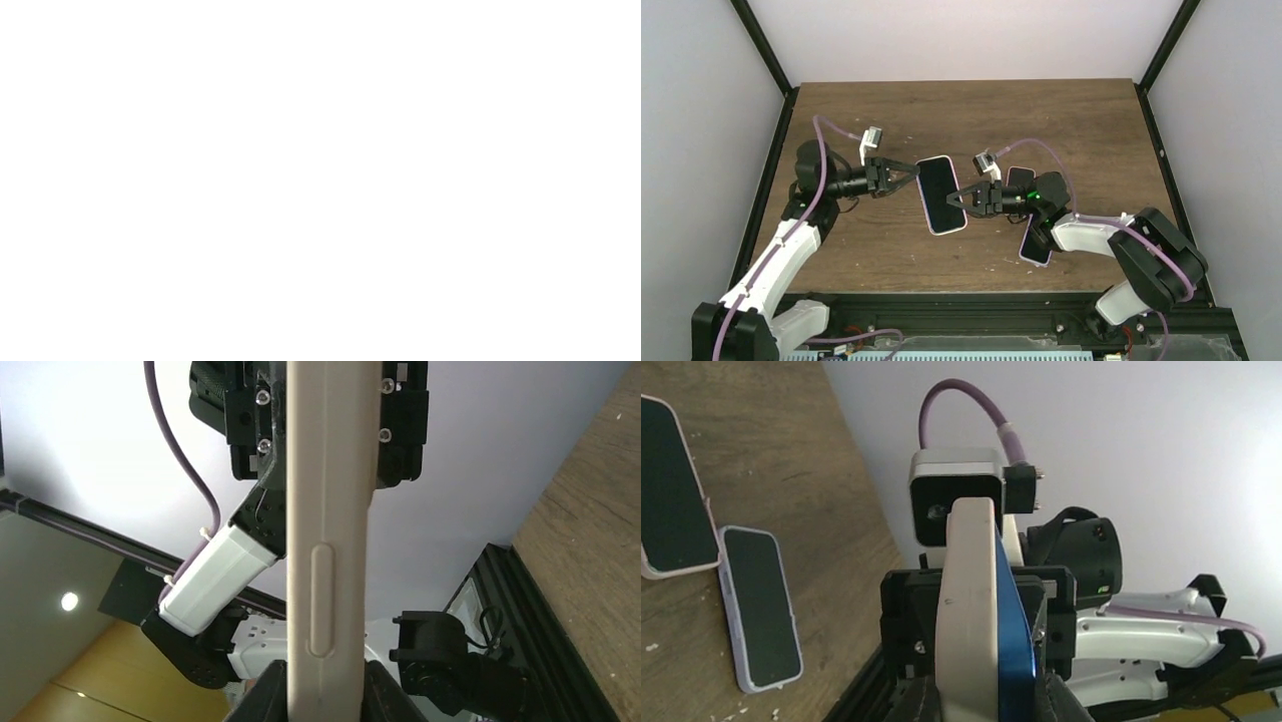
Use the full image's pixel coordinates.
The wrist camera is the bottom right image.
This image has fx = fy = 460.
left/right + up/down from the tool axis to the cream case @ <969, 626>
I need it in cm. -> left by 0.3 / up by 1.6
